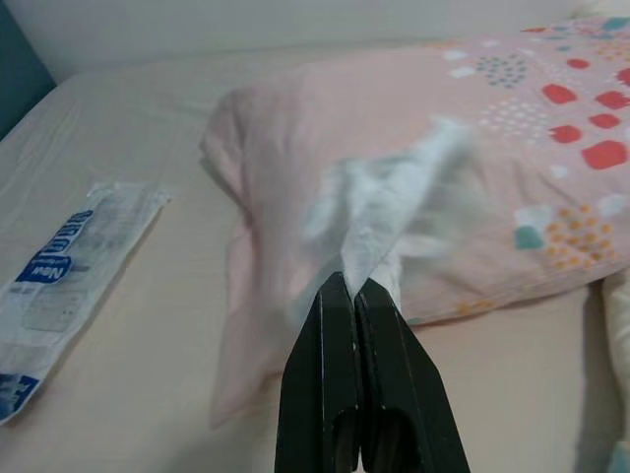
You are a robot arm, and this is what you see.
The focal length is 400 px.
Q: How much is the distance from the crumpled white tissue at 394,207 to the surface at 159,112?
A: roughly 30.5 in
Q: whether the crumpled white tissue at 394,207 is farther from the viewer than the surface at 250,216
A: no
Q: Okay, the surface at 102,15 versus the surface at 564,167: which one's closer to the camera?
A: the surface at 564,167
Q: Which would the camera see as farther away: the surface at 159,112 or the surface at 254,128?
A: the surface at 159,112
